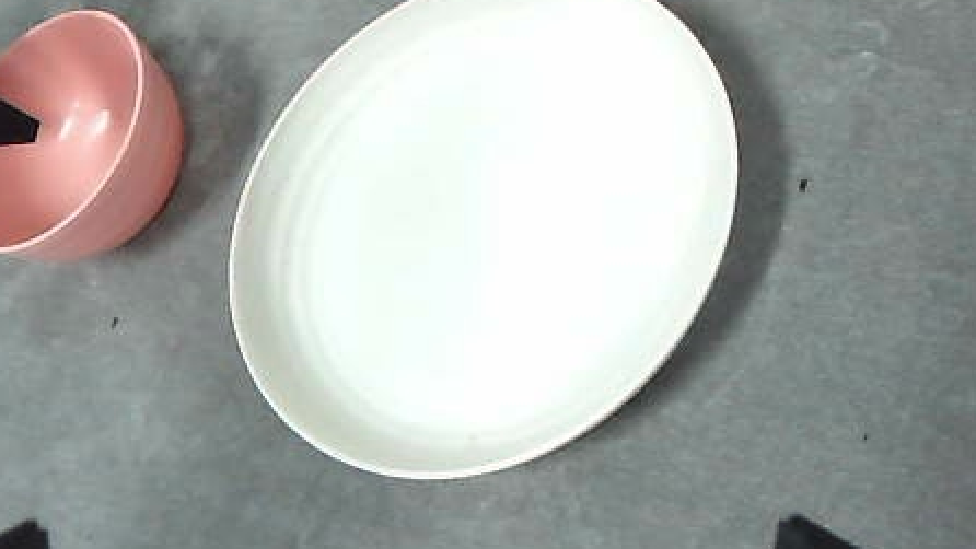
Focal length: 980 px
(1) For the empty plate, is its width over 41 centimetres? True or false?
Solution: false
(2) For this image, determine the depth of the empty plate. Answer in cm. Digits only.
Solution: 37.3
